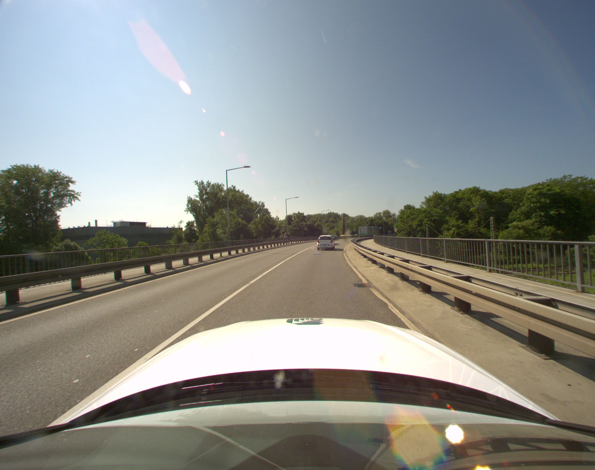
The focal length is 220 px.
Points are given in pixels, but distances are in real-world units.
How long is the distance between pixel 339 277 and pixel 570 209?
93.3 meters

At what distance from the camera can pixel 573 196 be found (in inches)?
2519

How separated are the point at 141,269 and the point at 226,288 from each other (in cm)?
634

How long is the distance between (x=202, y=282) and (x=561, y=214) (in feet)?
304

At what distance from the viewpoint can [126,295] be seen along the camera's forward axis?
19.2ft

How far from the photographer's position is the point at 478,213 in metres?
73.5

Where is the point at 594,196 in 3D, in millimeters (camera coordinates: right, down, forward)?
(89754, -11202, 68184)

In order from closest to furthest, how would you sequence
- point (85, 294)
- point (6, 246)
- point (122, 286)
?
point (85, 294) → point (122, 286) → point (6, 246)

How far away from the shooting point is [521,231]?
176 ft

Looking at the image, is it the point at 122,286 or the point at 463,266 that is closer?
the point at 122,286

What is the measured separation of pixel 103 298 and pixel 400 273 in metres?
7.87

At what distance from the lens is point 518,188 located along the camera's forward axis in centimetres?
7227

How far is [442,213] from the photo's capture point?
7329 cm

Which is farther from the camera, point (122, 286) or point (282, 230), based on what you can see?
point (282, 230)

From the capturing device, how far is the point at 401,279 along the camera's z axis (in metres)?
6.46

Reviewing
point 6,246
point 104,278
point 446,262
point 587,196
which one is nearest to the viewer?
point 104,278

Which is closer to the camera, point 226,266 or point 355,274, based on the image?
point 355,274

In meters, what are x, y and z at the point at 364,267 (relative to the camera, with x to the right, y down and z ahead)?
(2.64, 1.42, 9.35)

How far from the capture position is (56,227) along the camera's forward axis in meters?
76.1

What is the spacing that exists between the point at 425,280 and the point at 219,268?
28.3 feet

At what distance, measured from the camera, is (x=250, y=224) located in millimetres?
79766

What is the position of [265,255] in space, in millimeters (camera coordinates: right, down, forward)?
(-2721, 1611, 16694)

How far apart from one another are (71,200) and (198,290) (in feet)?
349
